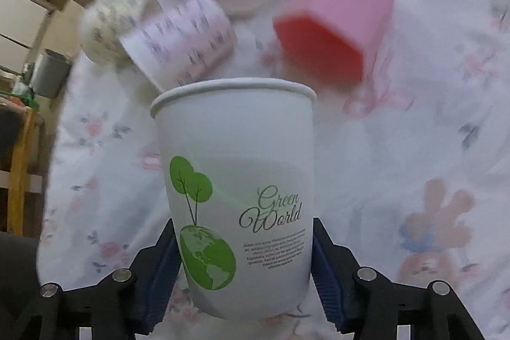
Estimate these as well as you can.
Edge to edge, how wide is the white paper cup at (x=237, y=141)? Answer in a sentence.
=> The white paper cup at (x=237, y=141) has a width of 54 millimetres.
In the actual world, the white paper cup at (x=237, y=141) is how far from the pink cup at (x=332, y=28)? Answer in a sentence.
=> Between the white paper cup at (x=237, y=141) and the pink cup at (x=332, y=28), the distance is 89 millimetres.
In this picture, how far from the camera is the white paper cup at (x=237, y=141)? Answer in a sentence.
=> Along the camera's viewing axis, the white paper cup at (x=237, y=141) is 81 millimetres out.
